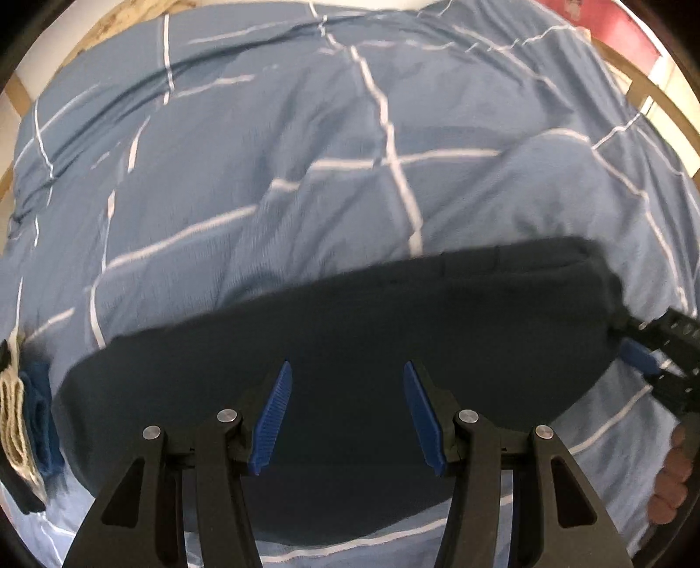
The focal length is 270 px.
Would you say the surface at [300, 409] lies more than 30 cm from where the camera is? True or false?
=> false
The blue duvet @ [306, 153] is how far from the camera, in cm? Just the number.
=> 20.2
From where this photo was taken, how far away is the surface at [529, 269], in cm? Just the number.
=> 16.9
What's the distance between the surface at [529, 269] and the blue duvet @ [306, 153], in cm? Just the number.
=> 20.2
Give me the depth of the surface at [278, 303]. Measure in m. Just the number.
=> 0.171
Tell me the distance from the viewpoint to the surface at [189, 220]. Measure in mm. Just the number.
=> 197
